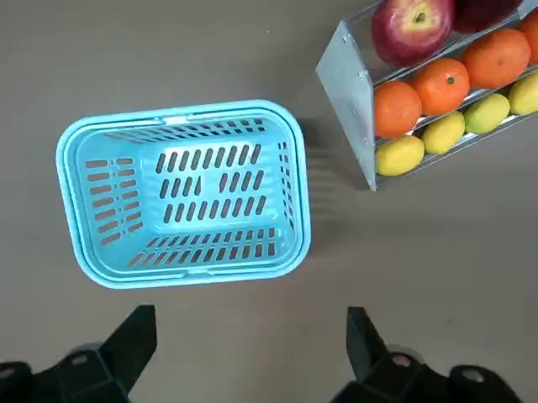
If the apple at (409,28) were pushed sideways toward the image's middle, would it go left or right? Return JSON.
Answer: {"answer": "left"}
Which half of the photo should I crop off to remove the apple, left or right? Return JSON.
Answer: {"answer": "right"}
